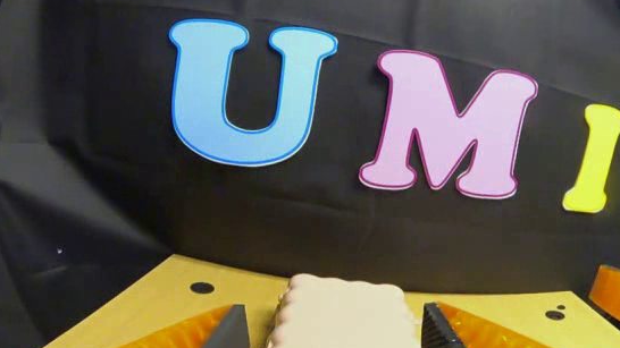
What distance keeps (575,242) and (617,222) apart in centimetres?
16.2

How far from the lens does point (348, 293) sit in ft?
2.04

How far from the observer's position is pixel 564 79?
69.3 centimetres

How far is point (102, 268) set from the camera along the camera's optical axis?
87.9 centimetres

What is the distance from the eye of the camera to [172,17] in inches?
27.57

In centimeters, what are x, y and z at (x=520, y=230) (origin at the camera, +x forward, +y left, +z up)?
(77.8, -50.2, -16.7)

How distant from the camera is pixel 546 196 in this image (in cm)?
75.5

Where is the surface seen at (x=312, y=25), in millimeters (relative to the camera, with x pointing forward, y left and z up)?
(699, -1, 344)

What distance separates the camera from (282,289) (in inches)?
32.32

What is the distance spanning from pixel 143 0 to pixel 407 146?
70.3cm

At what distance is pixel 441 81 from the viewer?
0.71 metres

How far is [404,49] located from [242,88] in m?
0.35

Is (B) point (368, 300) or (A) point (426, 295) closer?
(B) point (368, 300)

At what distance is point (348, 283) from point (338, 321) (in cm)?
13.1

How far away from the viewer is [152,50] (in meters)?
0.72

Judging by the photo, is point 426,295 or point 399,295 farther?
point 426,295

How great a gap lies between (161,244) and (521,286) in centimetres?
94.3

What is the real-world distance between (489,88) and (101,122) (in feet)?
2.93

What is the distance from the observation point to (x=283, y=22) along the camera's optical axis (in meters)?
0.70

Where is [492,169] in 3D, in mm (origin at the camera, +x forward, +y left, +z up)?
(737, -396, 5)
